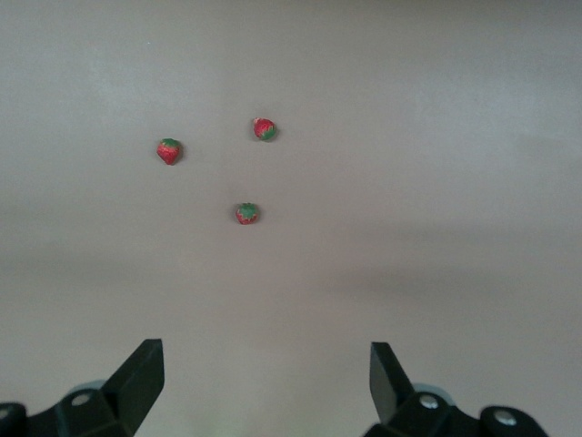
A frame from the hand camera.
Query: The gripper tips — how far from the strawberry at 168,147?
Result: 43.0 cm
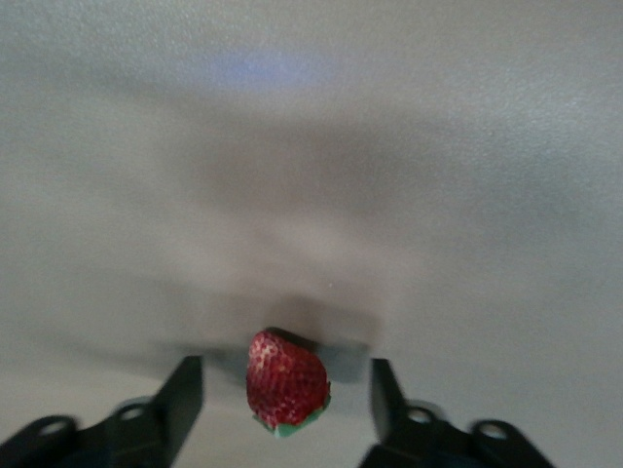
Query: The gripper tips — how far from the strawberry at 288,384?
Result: 3.0 cm
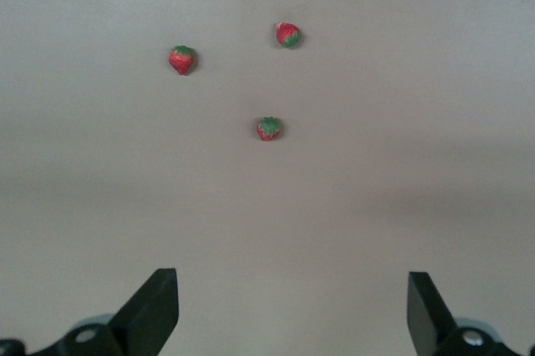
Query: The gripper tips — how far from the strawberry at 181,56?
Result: 43.1 cm
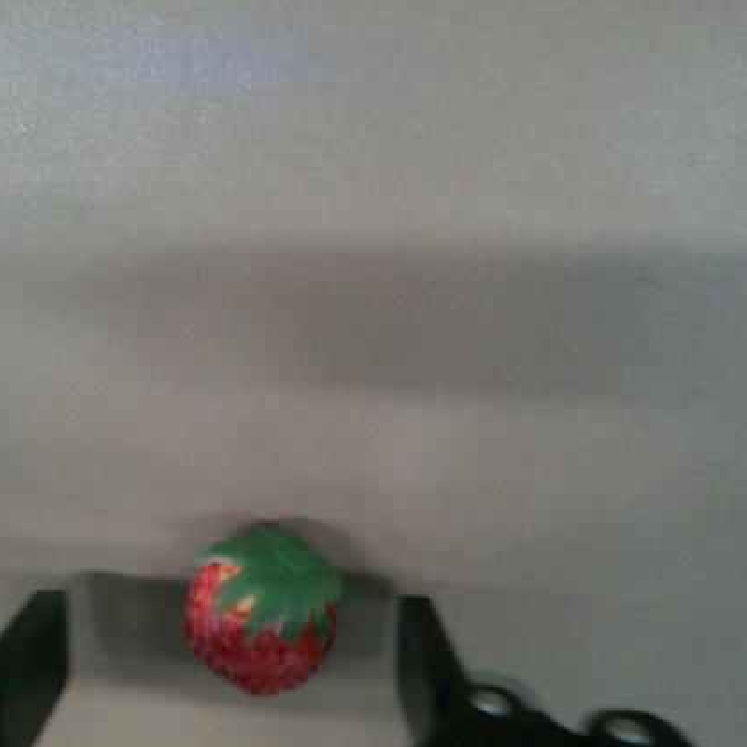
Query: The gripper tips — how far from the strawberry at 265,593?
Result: 3.3 cm
